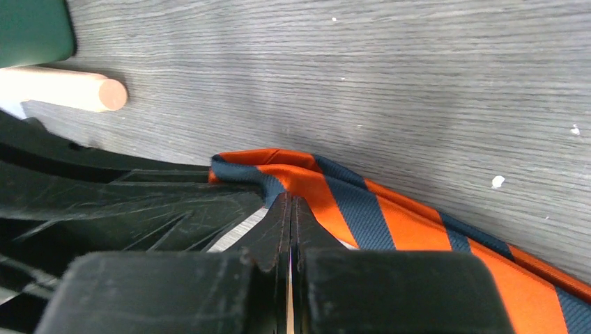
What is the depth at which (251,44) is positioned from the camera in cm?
16.3

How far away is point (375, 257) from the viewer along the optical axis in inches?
1.33

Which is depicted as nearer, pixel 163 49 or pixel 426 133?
pixel 426 133

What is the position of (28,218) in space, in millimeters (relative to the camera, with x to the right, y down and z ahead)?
(-84, 16, 93)

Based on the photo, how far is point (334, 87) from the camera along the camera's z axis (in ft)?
0.474

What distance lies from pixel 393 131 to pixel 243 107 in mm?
92

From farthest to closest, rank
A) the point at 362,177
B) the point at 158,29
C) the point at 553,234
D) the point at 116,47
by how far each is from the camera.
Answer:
the point at 116,47, the point at 158,29, the point at 362,177, the point at 553,234

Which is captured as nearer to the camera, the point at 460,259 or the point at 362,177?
the point at 460,259

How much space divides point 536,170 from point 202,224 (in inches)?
5.51

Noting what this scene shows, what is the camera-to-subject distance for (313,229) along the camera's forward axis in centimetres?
9.8

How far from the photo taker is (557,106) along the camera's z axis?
0.101 metres

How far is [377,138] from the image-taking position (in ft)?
0.465

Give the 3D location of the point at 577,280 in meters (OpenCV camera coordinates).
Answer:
(0.108, 0.044, 0.115)

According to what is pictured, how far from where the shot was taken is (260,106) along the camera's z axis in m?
0.175

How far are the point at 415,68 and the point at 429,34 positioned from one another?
0.013 metres

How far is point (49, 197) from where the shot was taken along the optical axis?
100mm

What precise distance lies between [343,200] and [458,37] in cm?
8.0
